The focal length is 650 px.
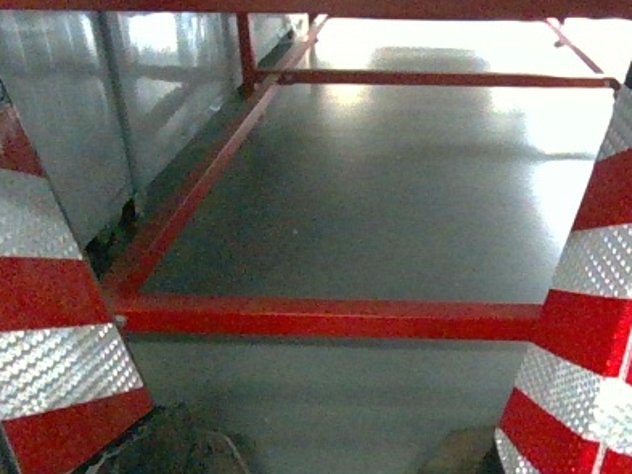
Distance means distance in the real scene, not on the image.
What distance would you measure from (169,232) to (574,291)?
2.542ft

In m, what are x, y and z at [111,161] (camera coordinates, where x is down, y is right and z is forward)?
(-0.138, -0.374, 1.282)

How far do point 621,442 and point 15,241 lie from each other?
495mm

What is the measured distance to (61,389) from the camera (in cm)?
55.0

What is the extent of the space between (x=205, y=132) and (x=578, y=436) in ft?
4.930

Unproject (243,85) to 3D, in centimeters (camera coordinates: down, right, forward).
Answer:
(-47.0, -21.9, 212.6)

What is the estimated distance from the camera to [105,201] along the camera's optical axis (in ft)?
4.147

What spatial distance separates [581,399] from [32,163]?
477 millimetres

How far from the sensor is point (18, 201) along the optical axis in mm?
522

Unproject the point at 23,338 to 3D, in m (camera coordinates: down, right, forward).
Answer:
(0.078, -0.219, 0.520)

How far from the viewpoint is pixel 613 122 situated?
19.65 inches

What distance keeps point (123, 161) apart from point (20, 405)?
869mm

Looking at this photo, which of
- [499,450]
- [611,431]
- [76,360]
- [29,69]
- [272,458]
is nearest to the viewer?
[611,431]

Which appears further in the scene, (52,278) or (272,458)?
(272,458)

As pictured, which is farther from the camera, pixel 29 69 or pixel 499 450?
pixel 29 69

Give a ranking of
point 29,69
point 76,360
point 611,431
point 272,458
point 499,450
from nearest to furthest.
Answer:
point 611,431, point 76,360, point 499,450, point 272,458, point 29,69

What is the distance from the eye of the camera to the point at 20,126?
52.9cm

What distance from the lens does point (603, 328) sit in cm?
48.7

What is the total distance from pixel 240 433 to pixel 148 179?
0.715 m

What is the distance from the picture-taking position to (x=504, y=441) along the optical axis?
67.0 cm

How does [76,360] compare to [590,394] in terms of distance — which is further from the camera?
[76,360]

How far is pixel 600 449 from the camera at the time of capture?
49.5 centimetres

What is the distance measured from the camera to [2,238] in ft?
1.671
